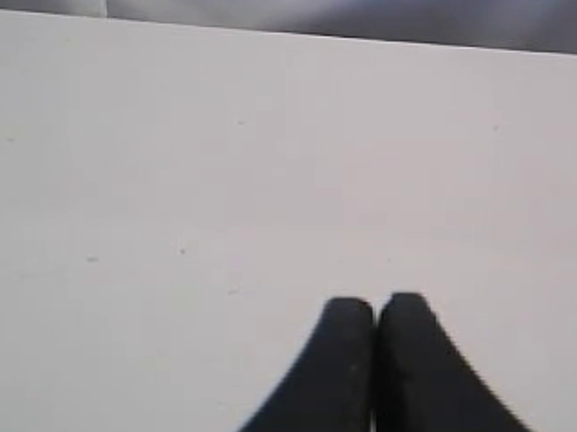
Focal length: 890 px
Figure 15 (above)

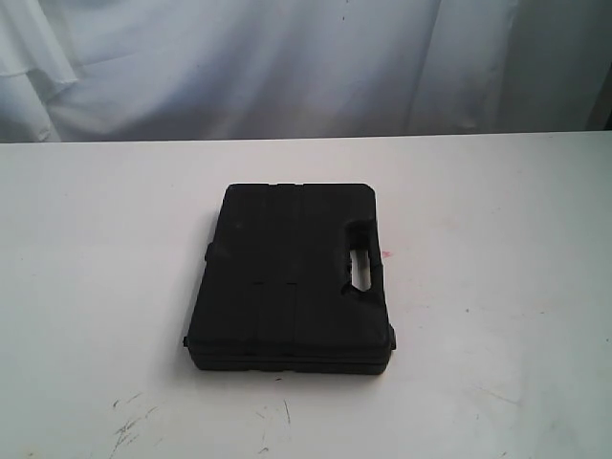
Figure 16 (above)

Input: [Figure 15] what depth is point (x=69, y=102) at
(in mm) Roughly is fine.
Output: 572 millimeters
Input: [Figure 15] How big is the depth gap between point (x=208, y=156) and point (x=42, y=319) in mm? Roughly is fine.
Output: 111 millimeters
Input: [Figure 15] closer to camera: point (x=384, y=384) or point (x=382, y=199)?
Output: point (x=384, y=384)
